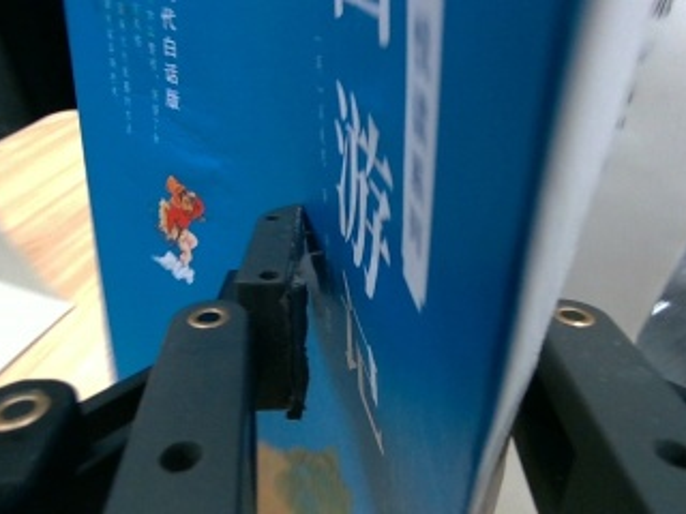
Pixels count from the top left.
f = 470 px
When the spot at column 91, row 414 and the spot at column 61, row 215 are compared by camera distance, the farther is the spot at column 61, row 215.
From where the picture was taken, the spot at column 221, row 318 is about 7.6 centimeters away.
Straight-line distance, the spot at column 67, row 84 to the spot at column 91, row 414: 155.7 centimeters.
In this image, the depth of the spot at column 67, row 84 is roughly 132.3 centimeters.
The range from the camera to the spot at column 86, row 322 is 29.1 centimeters.
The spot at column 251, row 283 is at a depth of 8.2 centimeters.
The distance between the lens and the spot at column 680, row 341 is 115.5 centimeters.
